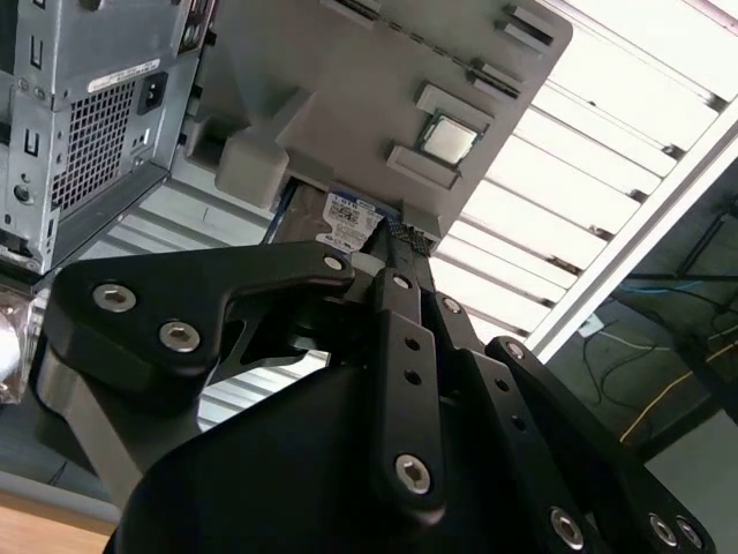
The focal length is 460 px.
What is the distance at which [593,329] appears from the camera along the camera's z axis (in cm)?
144.0

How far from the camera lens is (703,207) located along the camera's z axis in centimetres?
121.8

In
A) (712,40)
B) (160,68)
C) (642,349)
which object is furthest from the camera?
(642,349)

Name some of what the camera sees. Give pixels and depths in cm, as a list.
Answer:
- slats (599, 149): 35.0 cm

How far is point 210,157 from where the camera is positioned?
32.6 centimetres

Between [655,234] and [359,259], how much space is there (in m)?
0.351

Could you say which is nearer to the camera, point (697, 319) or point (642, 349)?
point (697, 319)

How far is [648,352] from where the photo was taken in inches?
58.84

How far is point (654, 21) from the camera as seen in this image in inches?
11.92

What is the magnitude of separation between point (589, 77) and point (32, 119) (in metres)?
0.335

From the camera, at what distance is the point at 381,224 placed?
0.558 ft

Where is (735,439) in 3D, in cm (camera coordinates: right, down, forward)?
(121.8, 54.3, 149.6)

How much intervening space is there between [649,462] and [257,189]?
2065mm

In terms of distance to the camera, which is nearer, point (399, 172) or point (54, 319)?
point (54, 319)

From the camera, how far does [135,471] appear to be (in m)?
0.062

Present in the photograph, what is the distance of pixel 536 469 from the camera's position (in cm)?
7.4

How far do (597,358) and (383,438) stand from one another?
1666 millimetres

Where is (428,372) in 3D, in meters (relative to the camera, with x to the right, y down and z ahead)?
(0.012, 0.019, 0.087)
